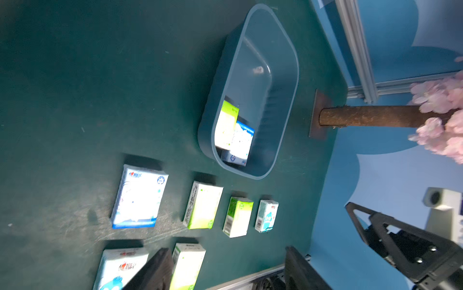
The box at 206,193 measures 5.2 cm across.
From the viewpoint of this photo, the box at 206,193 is 27.6 cm away.
